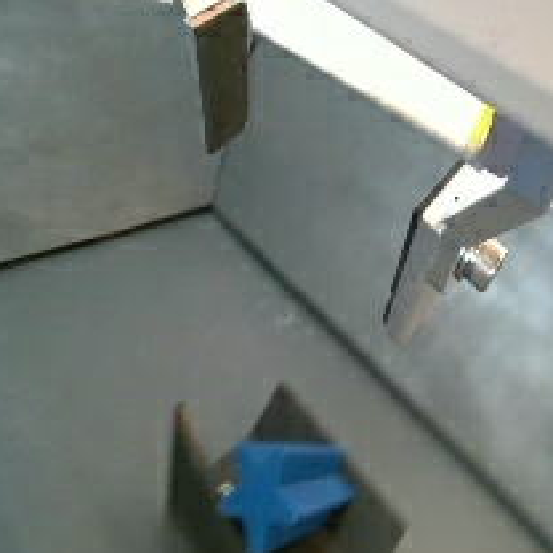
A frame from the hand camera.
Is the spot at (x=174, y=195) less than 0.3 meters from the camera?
no

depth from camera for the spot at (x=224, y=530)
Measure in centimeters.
About 22.7 centimeters.

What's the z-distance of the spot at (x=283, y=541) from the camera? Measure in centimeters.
Looks like 22.3 centimeters.

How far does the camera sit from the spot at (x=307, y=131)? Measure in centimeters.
Somewhere near 53.3 centimeters.

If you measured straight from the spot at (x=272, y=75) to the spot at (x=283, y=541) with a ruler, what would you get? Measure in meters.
About 0.481 meters, straight-line.

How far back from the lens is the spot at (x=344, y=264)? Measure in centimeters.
It's roughly 45.9 centimeters from the lens.

